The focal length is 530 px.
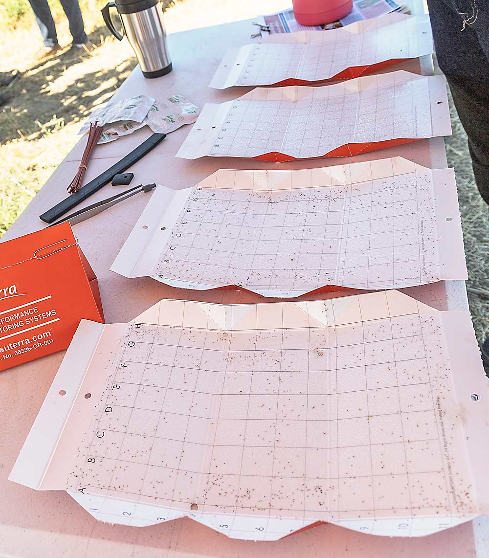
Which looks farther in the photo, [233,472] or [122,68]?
[122,68]

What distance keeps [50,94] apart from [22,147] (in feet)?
1.99

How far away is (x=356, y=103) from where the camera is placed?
3.53 ft

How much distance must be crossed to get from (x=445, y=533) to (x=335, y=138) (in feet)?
2.34

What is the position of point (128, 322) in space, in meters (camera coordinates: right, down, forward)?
(-0.16, 0.06, 0.73)

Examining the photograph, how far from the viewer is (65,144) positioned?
9.03 ft

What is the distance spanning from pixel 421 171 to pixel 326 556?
59 centimetres

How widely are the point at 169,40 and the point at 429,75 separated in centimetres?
87

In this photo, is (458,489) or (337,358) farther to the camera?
(337,358)

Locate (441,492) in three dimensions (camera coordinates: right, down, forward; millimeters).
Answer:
(178, 193, 480)

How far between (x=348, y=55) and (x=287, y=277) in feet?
2.41

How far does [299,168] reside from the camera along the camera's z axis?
962mm

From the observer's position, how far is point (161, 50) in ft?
4.63

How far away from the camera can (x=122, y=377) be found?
2.15ft

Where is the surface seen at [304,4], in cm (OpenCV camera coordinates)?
(16, -72, 138)

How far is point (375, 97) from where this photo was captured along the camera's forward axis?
1.07 metres

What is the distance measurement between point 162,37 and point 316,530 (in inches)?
50.1

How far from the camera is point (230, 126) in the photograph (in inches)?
42.8

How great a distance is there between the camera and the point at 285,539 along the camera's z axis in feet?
1.64

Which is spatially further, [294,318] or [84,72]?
[84,72]

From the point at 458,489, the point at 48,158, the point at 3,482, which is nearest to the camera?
the point at 458,489

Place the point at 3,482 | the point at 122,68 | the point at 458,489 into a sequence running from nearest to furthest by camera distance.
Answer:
the point at 458,489, the point at 3,482, the point at 122,68

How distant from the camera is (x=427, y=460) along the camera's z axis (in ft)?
1.65
